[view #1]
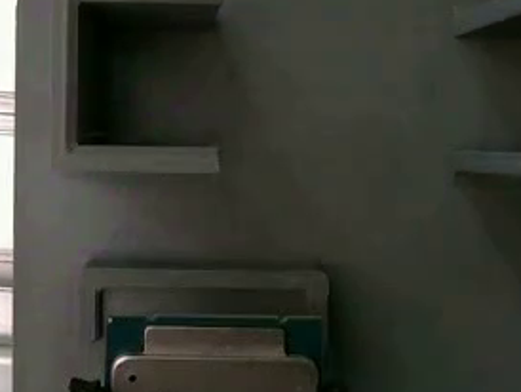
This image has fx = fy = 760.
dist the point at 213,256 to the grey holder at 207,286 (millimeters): 12
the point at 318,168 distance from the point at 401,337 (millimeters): 47
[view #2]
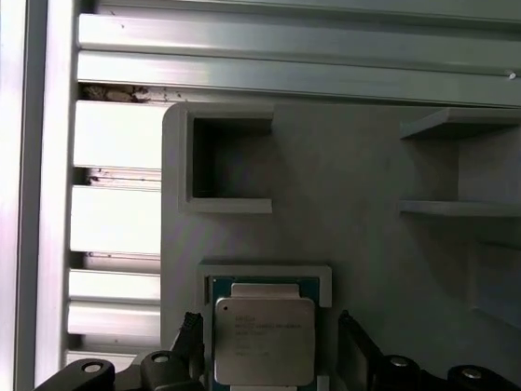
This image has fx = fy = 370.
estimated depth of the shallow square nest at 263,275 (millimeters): 156
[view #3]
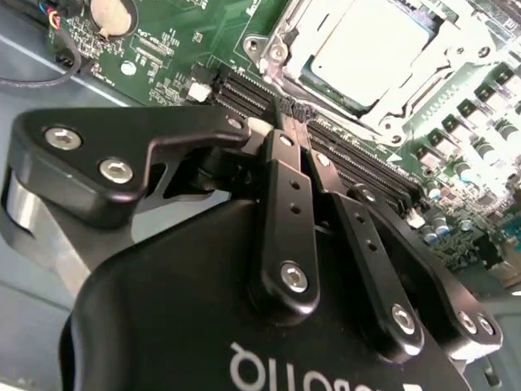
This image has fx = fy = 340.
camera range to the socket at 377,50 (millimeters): 155
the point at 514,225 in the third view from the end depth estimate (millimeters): 196
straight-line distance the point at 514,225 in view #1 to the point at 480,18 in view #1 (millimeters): 53
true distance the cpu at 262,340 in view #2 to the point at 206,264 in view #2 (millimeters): 39
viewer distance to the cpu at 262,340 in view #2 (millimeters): 153
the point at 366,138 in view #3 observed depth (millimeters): 190
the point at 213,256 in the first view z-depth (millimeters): 186
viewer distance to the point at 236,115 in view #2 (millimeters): 130
